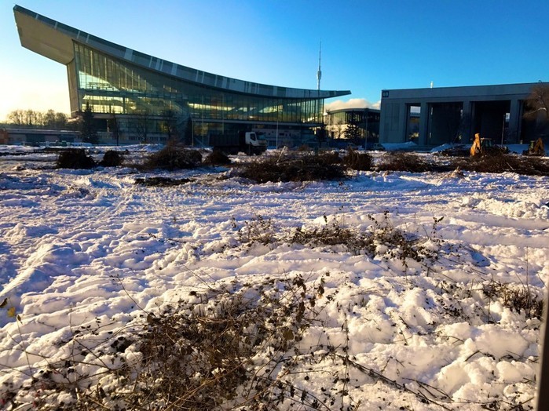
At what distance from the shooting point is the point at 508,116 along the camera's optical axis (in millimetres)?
69333

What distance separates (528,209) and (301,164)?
9615 mm

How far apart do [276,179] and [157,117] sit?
6684cm

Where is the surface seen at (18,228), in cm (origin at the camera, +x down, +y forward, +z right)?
(44, 726, -488)

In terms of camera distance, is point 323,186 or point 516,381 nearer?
point 516,381

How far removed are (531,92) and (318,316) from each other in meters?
66.8

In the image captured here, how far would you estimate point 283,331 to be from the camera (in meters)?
3.45

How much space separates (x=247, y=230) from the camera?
716 centimetres

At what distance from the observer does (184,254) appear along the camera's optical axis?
5786 mm

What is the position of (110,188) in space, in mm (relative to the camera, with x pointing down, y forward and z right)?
(-607, 13717, -5917)

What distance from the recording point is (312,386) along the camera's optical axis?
2763 millimetres

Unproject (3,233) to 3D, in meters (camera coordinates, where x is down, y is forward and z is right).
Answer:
(0.52, 7.12, -5.07)

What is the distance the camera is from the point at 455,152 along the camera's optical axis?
41.6 meters

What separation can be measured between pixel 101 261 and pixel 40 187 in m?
9.42

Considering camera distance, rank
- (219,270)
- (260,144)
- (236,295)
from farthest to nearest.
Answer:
1. (260,144)
2. (219,270)
3. (236,295)

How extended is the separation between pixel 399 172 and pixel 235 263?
1557cm

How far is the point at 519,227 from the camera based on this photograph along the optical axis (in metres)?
6.87

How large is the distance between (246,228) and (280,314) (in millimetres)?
3602

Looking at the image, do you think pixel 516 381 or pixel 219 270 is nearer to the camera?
pixel 516 381

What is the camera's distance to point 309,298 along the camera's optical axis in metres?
4.08

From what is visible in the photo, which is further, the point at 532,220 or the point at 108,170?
the point at 108,170

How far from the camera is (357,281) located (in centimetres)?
454

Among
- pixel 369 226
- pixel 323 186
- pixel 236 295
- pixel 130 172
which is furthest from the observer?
pixel 130 172
